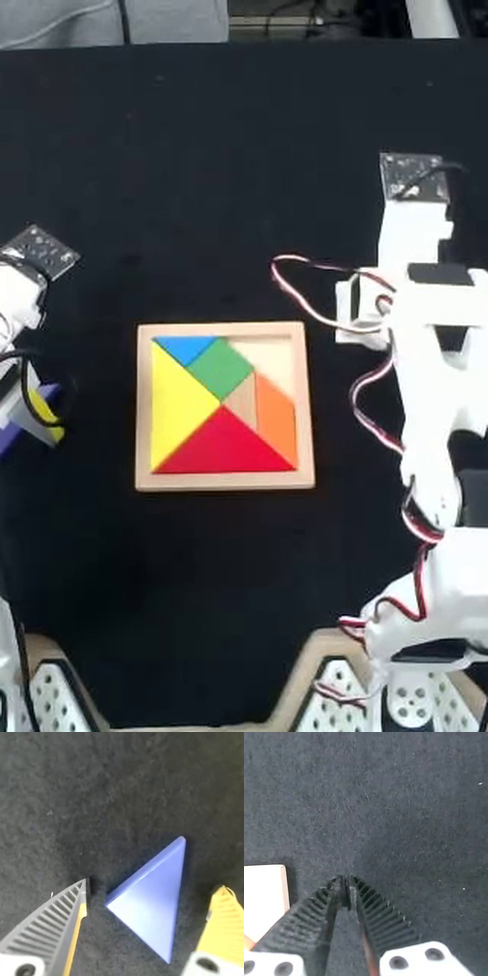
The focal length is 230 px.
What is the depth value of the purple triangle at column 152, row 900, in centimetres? about 11.9 centimetres
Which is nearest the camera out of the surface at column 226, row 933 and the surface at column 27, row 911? the surface at column 226, row 933
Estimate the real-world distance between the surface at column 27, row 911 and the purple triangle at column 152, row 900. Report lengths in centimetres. about 6.6 centimetres
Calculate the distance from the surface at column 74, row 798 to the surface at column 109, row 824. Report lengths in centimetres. about 2.0 centimetres
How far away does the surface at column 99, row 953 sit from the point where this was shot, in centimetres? about 13.5 centimetres
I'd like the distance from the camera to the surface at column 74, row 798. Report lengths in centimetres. about 10.3 centimetres
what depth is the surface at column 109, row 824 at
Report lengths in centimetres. about 10.8 centimetres
